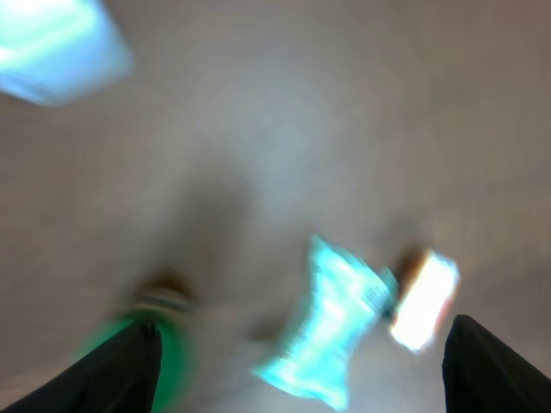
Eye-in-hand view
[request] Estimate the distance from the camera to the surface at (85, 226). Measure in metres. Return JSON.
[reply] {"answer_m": 0.308}
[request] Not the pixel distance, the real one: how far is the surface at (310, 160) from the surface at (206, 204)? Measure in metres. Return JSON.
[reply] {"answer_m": 0.097}
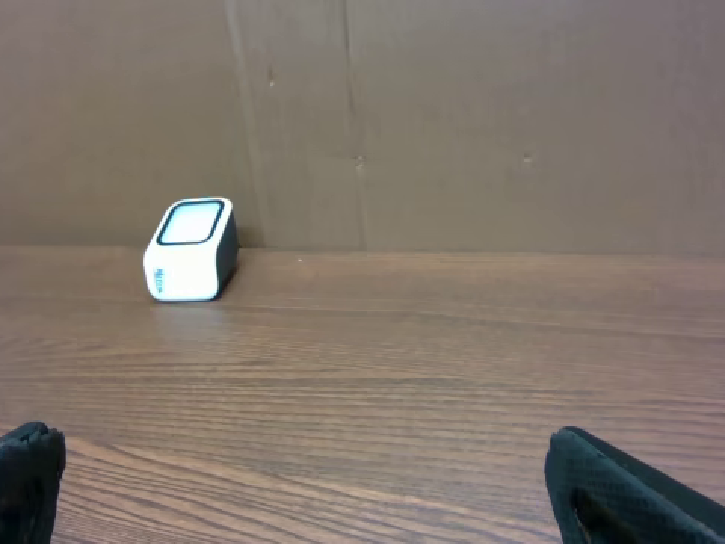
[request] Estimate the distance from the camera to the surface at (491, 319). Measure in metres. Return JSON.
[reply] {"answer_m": 0.481}
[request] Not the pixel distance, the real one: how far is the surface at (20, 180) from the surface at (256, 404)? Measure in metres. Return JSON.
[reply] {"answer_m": 0.682}
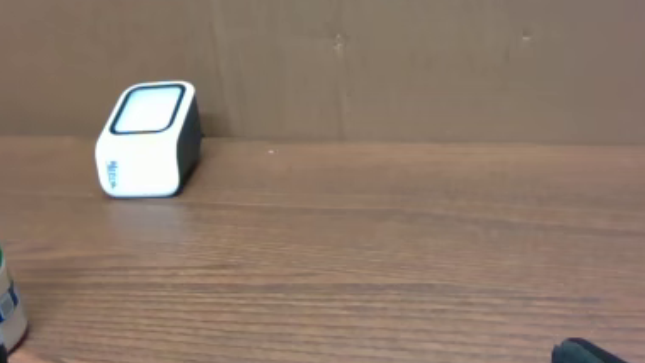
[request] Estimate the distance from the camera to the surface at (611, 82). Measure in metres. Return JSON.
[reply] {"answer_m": 0.553}
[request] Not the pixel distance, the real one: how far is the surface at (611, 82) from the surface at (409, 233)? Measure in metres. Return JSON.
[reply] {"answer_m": 0.268}
